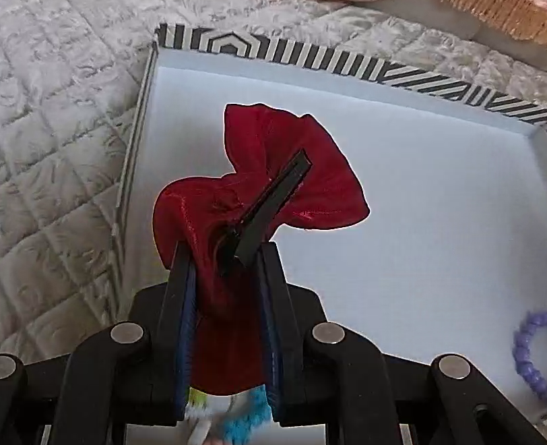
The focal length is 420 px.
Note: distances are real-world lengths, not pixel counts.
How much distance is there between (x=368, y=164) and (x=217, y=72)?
4.31 inches

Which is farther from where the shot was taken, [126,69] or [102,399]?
[126,69]

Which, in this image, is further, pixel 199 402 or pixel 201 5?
pixel 201 5

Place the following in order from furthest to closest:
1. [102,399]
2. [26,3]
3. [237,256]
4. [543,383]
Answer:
[26,3], [543,383], [237,256], [102,399]

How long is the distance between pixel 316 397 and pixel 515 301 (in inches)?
8.79

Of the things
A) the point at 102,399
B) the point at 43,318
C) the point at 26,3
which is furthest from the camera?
the point at 26,3

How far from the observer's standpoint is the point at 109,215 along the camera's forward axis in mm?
193

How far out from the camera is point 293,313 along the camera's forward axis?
3.60 inches

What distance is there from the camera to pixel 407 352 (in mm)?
203

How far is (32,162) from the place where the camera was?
0.192 metres

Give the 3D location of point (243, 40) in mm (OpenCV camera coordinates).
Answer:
(-16, -106, 225)

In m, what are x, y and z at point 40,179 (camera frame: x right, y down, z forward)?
(-0.120, -0.019, 0.190)

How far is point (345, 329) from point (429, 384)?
0.87 inches

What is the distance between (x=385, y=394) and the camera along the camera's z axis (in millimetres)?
68

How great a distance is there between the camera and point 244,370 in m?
0.122

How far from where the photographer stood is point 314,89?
263mm

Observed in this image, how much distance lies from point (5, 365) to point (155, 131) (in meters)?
0.172

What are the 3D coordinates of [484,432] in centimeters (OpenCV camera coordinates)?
(3.9, 3.9, 6.2)

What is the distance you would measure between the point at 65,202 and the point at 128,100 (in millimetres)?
75

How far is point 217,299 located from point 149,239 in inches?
3.49

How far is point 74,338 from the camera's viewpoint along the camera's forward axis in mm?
163

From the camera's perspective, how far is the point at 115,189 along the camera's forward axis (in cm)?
19.9

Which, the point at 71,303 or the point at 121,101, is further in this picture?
the point at 121,101
